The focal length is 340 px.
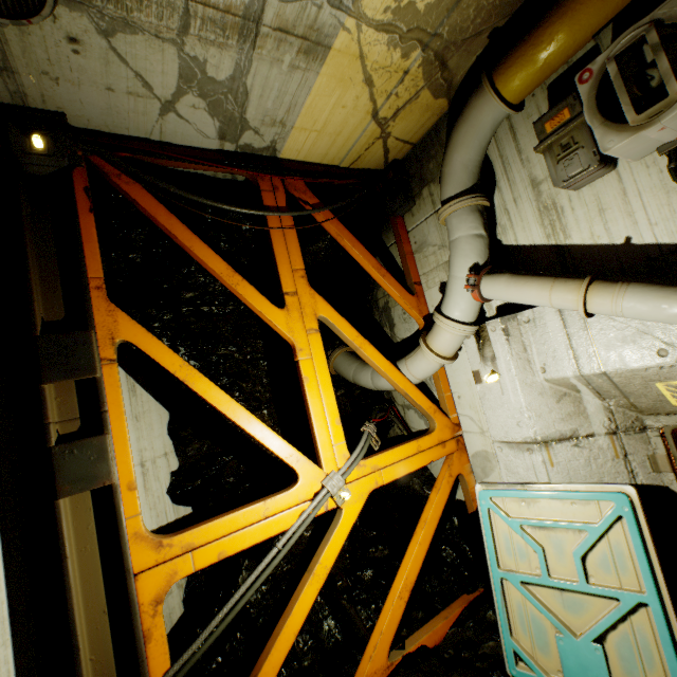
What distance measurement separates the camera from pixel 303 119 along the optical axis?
14.5ft

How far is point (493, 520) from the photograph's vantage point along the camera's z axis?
4.14 meters

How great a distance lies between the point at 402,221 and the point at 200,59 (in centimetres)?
369

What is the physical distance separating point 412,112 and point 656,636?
640 centimetres

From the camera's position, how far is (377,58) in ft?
12.5

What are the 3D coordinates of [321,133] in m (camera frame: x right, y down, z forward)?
(-0.25, -2.87, 4.75)

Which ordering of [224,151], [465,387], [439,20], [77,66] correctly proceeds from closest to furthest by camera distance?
[77,66] < [439,20] < [224,151] < [465,387]

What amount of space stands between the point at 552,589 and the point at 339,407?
3.99 meters

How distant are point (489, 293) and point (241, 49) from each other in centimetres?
373

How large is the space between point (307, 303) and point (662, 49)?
3.97m

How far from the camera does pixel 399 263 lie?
627 centimetres

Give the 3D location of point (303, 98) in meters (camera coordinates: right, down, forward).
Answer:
(-0.43, -2.91, 4.11)

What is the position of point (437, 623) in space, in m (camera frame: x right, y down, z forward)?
(1.34, 3.88, 4.60)

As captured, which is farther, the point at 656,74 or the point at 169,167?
the point at 169,167

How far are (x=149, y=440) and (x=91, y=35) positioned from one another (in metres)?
4.49

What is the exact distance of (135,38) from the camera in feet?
10.0

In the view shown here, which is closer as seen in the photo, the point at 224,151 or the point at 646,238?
the point at 646,238

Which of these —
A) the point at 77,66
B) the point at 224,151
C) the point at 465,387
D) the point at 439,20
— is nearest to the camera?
the point at 77,66

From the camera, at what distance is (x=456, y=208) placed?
13.9ft

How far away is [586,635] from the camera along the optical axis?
3334mm

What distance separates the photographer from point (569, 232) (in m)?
3.84

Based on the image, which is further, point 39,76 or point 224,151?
point 224,151

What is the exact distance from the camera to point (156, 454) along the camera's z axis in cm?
480
